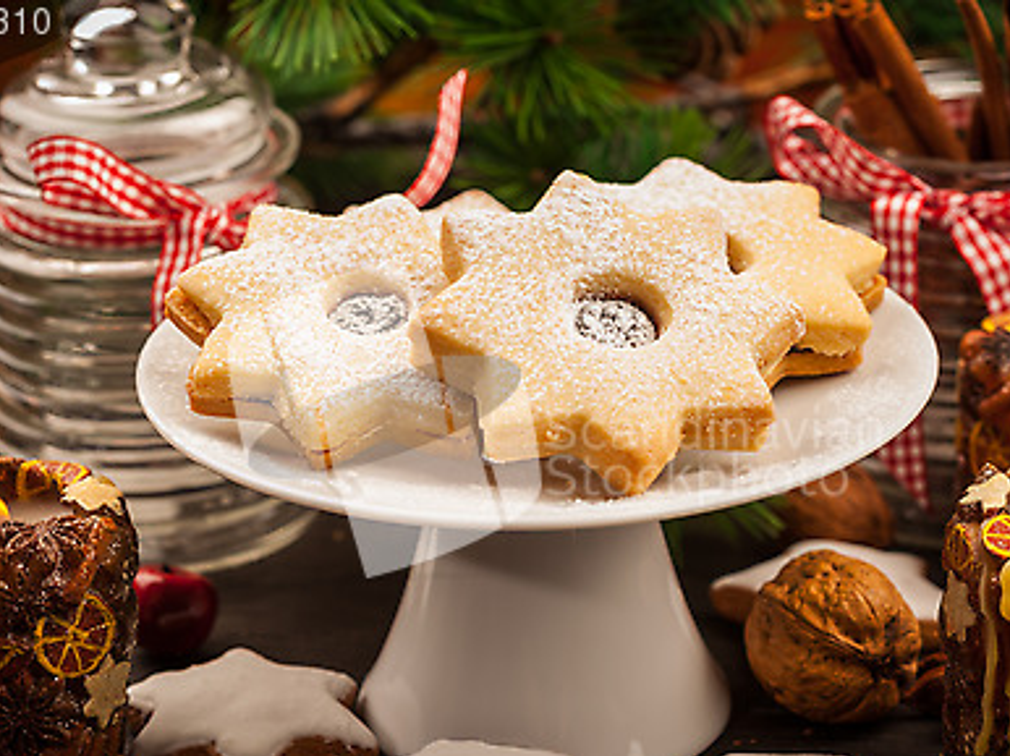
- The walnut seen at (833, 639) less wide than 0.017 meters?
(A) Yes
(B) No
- B
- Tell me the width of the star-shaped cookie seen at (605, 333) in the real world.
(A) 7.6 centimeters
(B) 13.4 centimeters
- A
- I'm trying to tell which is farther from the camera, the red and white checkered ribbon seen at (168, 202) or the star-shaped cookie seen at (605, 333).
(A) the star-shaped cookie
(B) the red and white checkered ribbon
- B
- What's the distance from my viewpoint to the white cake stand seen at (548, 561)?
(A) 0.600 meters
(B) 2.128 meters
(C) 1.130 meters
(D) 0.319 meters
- A
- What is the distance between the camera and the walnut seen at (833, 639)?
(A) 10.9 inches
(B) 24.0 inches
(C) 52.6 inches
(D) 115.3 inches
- B
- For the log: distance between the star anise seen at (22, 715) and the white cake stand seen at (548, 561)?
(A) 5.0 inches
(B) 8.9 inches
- A
